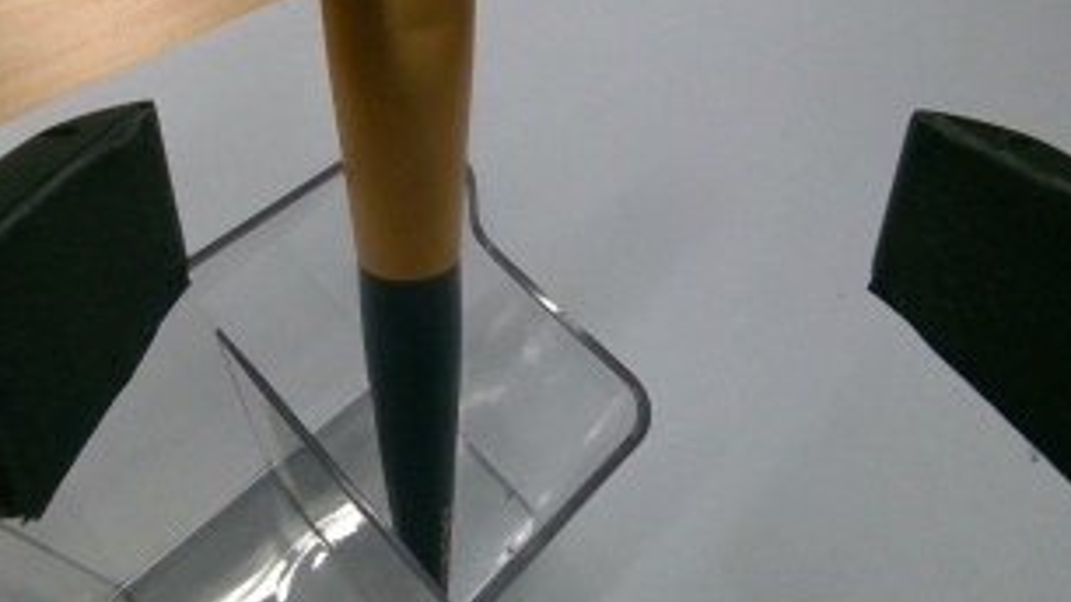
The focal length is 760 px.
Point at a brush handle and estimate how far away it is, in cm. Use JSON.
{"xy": [411, 306], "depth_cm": 12.0}
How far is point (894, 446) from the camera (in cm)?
21.5
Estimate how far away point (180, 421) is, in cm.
19.0
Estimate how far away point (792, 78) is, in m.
0.298
